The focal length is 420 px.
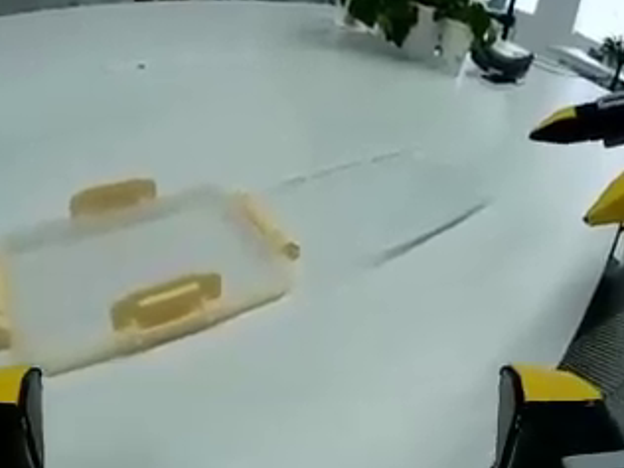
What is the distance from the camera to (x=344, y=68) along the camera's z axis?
26.52 inches

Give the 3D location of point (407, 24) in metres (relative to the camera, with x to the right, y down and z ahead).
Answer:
(0.211, -0.441, 0.802)

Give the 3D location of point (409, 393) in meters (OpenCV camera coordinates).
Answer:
(0.052, 0.086, 0.209)

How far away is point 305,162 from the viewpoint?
381 mm

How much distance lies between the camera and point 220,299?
238mm

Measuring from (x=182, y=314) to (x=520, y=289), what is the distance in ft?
0.788

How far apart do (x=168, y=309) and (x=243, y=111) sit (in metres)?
0.308

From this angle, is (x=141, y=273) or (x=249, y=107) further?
(x=249, y=107)

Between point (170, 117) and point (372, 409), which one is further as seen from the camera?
point (170, 117)

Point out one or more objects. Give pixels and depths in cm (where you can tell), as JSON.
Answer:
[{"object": "clear plastic container", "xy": [133, 279]}, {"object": "white table", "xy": [62, 95], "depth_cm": 41.3}]

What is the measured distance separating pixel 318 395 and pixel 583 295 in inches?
9.73

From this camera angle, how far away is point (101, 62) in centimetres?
52.4

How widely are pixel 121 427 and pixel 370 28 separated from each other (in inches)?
41.77

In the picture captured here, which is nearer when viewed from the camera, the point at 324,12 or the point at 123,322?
the point at 123,322

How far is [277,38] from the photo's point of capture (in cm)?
77.6

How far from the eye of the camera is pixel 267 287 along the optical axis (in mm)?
252

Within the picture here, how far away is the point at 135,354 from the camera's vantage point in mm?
196

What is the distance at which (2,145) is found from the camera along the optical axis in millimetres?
312
